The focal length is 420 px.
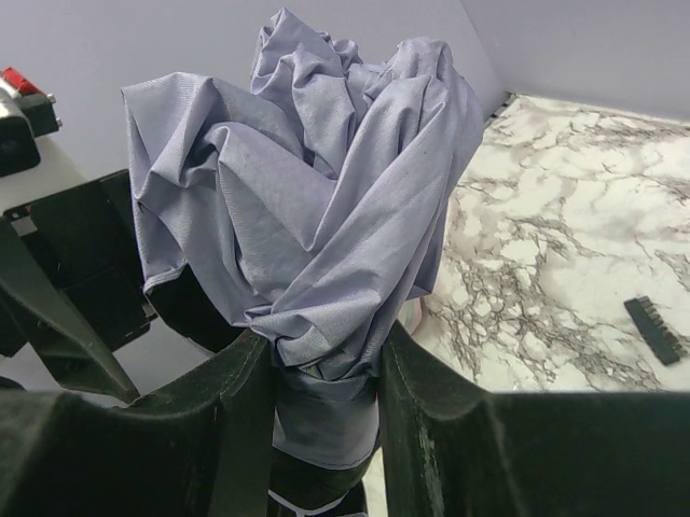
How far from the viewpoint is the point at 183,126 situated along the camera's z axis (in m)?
0.098

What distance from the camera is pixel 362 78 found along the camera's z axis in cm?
10.7

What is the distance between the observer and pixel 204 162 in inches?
4.12

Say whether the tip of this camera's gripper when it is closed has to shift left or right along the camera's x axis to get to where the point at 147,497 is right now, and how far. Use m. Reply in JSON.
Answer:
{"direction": "left", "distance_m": 0.020}

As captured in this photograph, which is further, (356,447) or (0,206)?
(0,206)

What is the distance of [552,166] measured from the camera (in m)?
0.643

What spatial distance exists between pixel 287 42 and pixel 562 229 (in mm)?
550

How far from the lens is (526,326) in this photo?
1.718ft

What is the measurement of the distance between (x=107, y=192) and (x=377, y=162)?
0.217m

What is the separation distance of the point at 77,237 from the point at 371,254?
0.226 m

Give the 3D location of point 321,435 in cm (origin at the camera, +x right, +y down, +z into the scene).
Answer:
(-0.8, 5.2, 12.5)

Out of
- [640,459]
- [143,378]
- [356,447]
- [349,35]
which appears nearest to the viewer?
[640,459]

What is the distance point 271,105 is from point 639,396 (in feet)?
0.311

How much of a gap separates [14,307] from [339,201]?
0.217m

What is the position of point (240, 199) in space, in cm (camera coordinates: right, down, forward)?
(-2.5, -1.4, 10.0)

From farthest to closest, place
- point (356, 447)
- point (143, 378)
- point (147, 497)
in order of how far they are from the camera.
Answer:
1. point (143, 378)
2. point (356, 447)
3. point (147, 497)

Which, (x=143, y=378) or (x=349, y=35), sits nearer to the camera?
(x=349, y=35)

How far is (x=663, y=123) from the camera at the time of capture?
0.565 metres

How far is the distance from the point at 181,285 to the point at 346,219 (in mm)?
56

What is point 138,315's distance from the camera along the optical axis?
277 millimetres

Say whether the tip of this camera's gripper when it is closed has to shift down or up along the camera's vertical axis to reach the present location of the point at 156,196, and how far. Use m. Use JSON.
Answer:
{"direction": "up", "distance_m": 0.036}

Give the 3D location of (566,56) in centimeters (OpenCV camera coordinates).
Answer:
(33.2, -31.0, 63.6)

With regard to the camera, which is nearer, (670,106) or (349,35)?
(670,106)

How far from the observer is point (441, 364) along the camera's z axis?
0.305ft

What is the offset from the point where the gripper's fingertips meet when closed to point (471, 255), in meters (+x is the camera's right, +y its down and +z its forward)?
(0.194, -0.027, 0.492)

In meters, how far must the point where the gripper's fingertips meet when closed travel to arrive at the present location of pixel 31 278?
0.172

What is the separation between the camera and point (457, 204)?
726mm
